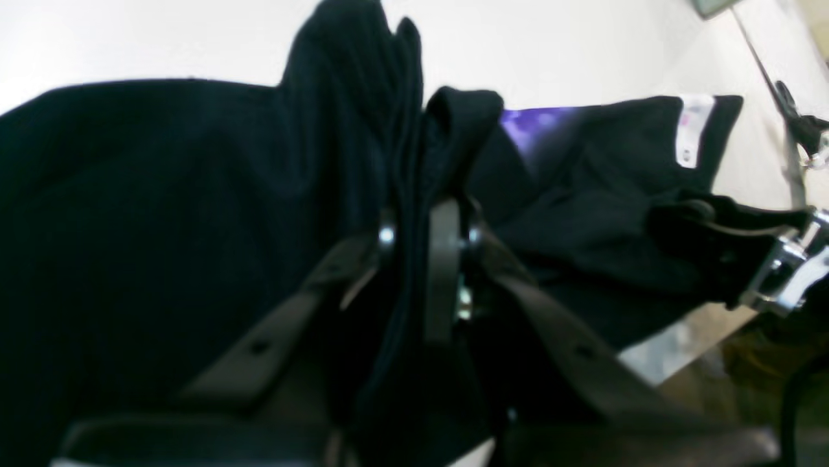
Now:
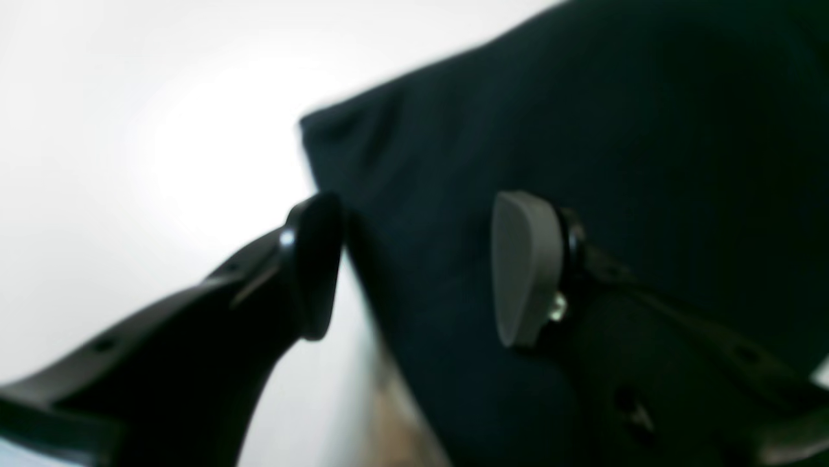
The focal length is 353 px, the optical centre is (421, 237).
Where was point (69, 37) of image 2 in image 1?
out of view
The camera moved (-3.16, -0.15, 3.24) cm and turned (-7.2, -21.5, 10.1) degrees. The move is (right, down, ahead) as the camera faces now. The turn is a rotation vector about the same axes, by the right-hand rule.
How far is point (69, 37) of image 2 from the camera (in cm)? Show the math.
Same point in image 1: out of view, so can't triangulate
Depth by eye ≈ 19.4 cm
